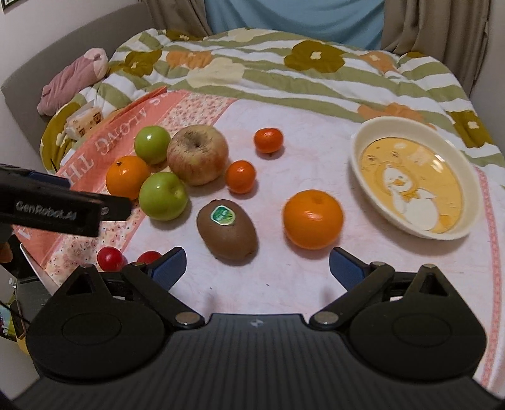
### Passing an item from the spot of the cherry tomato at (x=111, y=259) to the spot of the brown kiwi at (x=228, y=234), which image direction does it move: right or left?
right

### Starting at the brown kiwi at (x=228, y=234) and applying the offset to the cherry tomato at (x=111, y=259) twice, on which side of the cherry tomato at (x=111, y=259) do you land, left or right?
left

